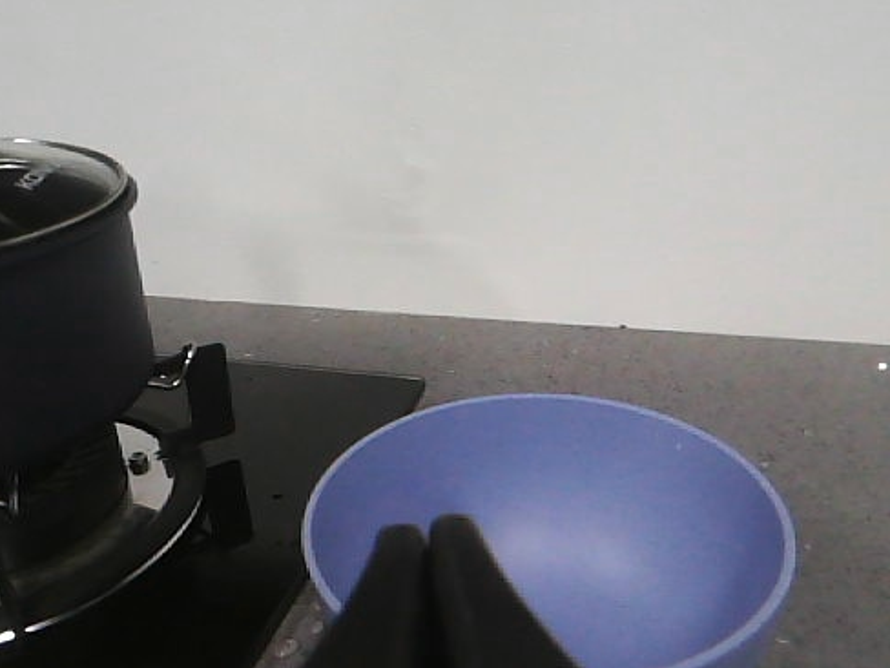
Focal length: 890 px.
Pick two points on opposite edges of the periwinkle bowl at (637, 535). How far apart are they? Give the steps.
Actual size ≈ 14.9 cm
Opposite edges: (347, 451), (773, 623)
Size in pixels = √((773 - 347)² + (623 - 451)²) = 459 px
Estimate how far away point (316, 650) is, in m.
0.083
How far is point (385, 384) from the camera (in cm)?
51.0
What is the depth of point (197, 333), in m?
0.595
